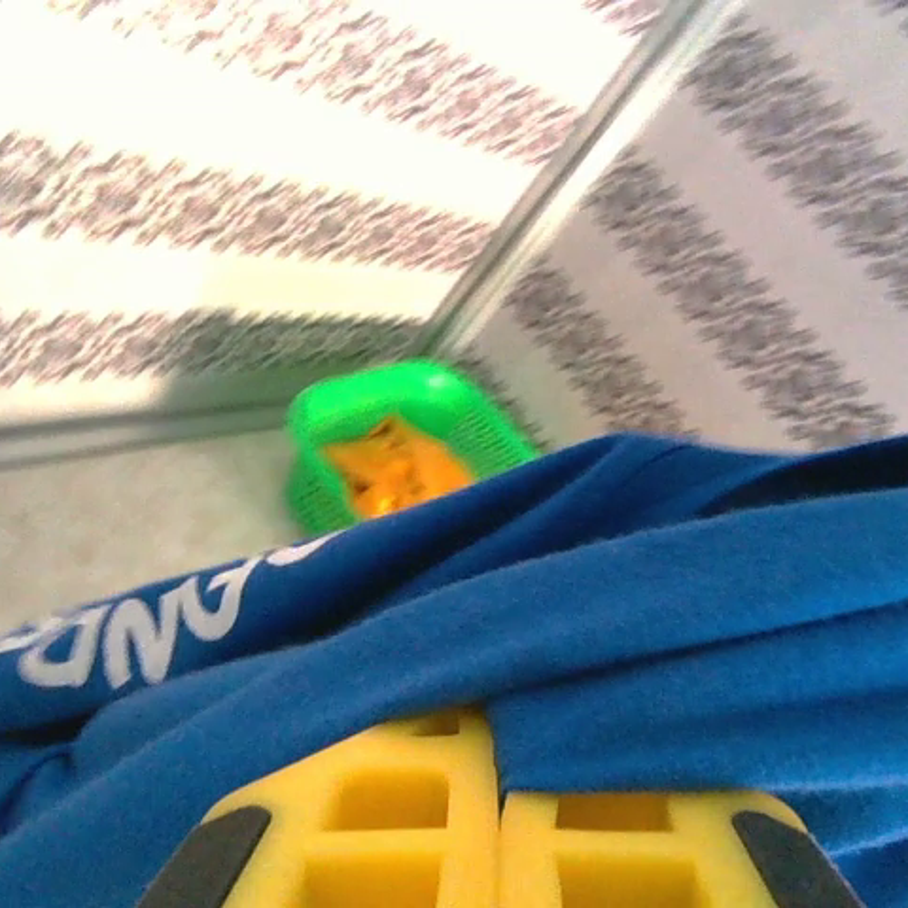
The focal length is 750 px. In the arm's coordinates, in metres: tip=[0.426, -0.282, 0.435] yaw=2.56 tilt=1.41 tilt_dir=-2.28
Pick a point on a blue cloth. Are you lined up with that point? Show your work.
Blue cloth: pixel (859, 632)
Spot straight below the gripper: (498, 731)
Error right in the picture ~ 0.013 m
Error up in the picture ~ -0.006 m, after correcting for the viewing angle (in raw pixels, the point is above the landing spot)
Picture right, in the arm's axes = (cos(yaw), sin(yaw)) = (cos(2.56), sin(2.56)) = (-0.836, 0.549)
Picture up, in the arm's axes = (-sin(yaw), cos(yaw)) = (-0.549, -0.836)
Move = error right * picture right + error up * picture up = 0.013 * (-0.836, 0.549) + (-0.006) * (-0.549, -0.836) = (-0.008, 0.012) m
New position = tip + move = (0.426, -0.282) + (-0.008, 0.012) = (0.418, -0.270) m
Distance to move = sqrt((-0.008)**2 + 0.012**2) = 0.014 m
Lined up (within 0.02 m)? 0.014 < 0.02, so yes
